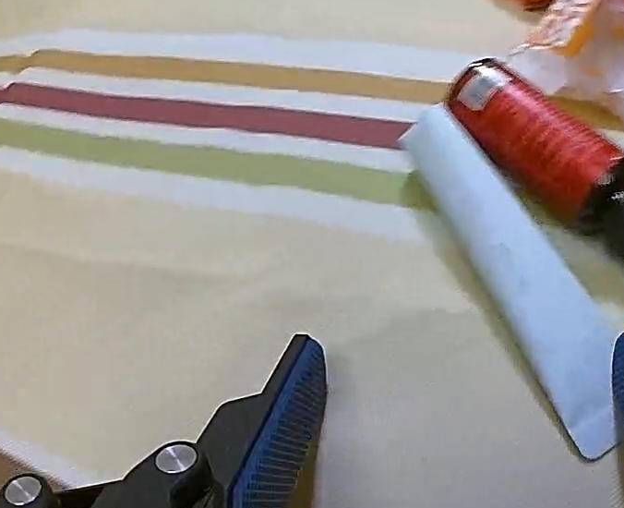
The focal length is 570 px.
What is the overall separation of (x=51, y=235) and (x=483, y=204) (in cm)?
12.9

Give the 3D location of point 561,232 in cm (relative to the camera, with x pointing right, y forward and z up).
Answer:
(6.4, 13.6, 0.5)

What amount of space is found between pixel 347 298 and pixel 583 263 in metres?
0.060

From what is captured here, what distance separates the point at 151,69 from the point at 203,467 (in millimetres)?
164

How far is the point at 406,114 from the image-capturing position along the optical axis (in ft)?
0.555

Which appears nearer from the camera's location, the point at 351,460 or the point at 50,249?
the point at 351,460

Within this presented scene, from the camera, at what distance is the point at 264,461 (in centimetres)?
8.6

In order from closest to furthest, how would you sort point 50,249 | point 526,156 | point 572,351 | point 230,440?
point 230,440 → point 572,351 → point 526,156 → point 50,249

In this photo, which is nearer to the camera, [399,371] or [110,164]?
[399,371]

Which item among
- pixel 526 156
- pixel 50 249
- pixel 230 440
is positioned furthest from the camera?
pixel 50 249

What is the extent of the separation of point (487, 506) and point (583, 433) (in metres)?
0.026

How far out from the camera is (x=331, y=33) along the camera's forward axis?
0.198 metres

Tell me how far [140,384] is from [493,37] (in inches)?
6.36

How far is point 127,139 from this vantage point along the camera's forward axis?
0.183 m

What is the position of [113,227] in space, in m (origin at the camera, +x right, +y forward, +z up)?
(-0.060, 0.163, 0.007)

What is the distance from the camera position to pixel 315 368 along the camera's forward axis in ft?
0.381

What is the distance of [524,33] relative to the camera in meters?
0.185

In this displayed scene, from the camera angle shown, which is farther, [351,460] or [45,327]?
[45,327]

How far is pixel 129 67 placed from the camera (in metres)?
0.206

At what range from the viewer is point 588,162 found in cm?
12.3

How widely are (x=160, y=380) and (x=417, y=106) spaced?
0.110 m

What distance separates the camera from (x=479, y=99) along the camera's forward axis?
0.142 m

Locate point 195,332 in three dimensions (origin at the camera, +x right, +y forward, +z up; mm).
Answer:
(-30, 139, -20)
